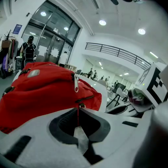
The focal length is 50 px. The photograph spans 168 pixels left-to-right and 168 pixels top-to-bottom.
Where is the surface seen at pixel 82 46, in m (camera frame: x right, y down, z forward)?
(-0.049, -3.456, 3.876)

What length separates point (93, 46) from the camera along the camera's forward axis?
3968 mm

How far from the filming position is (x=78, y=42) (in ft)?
10.73

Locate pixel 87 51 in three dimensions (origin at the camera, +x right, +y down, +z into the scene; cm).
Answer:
(38.7, -307.8, 415.5)

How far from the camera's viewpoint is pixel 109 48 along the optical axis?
3437 millimetres

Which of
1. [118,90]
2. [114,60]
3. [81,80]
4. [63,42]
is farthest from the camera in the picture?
[114,60]

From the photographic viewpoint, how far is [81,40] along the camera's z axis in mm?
3486

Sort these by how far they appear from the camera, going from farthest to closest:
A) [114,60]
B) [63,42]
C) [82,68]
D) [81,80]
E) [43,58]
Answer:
[82,68] > [114,60] > [63,42] > [43,58] > [81,80]

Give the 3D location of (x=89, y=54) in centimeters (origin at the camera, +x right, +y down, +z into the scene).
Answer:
(54.0, -267.7, 410.8)

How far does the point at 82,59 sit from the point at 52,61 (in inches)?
123.79

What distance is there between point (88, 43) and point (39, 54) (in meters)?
4.37

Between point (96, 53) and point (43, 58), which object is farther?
point (96, 53)

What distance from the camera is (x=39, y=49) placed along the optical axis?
1.65 m

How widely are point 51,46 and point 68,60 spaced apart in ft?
5.62

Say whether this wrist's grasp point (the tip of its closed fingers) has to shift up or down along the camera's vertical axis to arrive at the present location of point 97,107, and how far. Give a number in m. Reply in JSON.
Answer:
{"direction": "down", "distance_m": 0.056}

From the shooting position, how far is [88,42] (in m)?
4.05

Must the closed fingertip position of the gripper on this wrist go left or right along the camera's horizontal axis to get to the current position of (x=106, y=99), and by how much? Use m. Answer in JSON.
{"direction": "right", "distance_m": 0.194}

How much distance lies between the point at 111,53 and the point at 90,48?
195.2 cm

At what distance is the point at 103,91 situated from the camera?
60.4 centimetres

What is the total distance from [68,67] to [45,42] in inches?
78.03

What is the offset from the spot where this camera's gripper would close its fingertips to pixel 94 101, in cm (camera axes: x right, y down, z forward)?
(6.3, 3.6, 14.0)

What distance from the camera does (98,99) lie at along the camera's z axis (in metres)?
0.28

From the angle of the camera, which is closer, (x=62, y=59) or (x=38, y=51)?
(x=38, y=51)

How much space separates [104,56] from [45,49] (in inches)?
165.09

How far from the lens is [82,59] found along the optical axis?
192.00 inches

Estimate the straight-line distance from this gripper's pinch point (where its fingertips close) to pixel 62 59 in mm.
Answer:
3532

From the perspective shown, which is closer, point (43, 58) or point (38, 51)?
point (38, 51)
